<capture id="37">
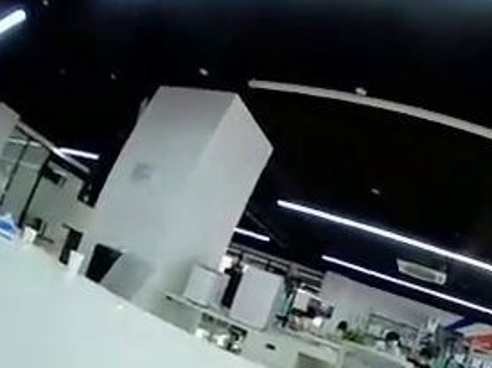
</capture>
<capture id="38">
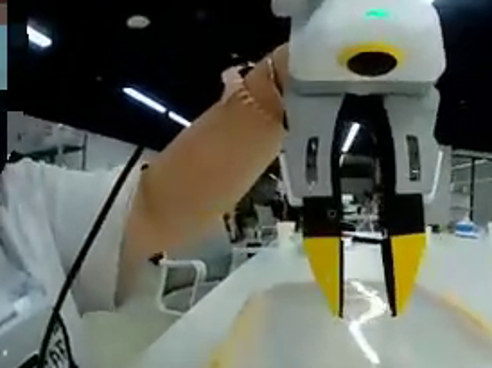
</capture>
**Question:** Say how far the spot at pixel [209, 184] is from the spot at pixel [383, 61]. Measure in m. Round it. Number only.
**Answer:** 0.2

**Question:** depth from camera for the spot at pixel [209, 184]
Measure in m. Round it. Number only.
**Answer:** 0.3

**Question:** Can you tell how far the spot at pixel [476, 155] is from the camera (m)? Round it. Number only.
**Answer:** 4.8

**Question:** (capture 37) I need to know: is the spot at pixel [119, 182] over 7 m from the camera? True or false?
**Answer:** false

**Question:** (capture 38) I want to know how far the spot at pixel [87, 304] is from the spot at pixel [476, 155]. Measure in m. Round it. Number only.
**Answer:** 5.7

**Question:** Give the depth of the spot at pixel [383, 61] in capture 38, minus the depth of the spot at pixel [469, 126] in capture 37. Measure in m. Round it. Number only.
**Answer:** -2.1

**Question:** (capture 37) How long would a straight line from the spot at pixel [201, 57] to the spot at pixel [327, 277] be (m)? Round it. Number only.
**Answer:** 3.1

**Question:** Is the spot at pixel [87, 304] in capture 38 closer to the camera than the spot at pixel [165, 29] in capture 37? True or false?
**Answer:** true

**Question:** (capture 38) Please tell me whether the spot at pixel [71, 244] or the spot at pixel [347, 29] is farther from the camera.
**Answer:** spot at pixel [71, 244]

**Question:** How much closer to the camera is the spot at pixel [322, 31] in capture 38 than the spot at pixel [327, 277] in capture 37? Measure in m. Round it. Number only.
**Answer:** 4.6

